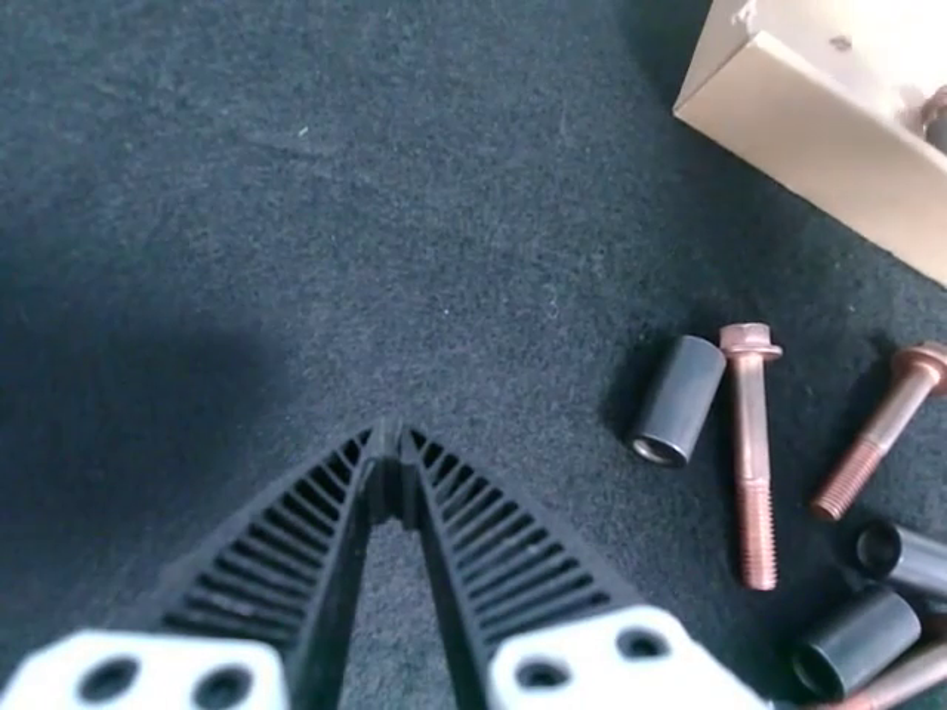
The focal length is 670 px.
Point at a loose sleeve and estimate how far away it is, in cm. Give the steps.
Location: (679, 401)
Edge pixels: (655, 461), (702, 339)
Apparent size = sqrt((702 - 655)^2 + (461 - 339)^2) = 131 px
Actual size: about 3.7 cm
Distance from the camera = focal length * actual size / apparent size = 670 * 3.7 / 131 = 18.9 cm
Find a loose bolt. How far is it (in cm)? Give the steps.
Location: (753, 451)
Edge pixels: (748, 324), (773, 589)
Apparent size = sqrt((773 - 748)^2 + (589 - 324)^2) = 266 px
Actual size: about 7.2 cm
Distance from the camera = focal length * actual size / apparent size = 670 * 7.2 / 266 = 18.1 cm
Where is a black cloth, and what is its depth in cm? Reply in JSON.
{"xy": [224, 178], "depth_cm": 16.8}
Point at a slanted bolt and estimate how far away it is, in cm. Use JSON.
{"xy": [876, 429], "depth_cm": 19.8}
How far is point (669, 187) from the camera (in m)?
0.210
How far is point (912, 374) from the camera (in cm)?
20.6
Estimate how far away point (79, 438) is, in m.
0.142
